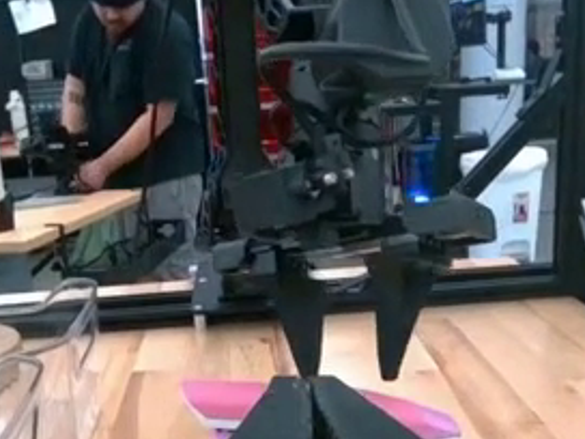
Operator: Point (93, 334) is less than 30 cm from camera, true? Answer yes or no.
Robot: no
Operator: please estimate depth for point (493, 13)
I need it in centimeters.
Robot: about 437.1 cm
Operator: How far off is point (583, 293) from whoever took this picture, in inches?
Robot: about 31.6 in
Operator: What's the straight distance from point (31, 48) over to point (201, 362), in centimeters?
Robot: about 388.4 cm
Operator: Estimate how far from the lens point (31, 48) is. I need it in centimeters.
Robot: about 410.1 cm
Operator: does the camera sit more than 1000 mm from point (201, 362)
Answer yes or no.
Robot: no
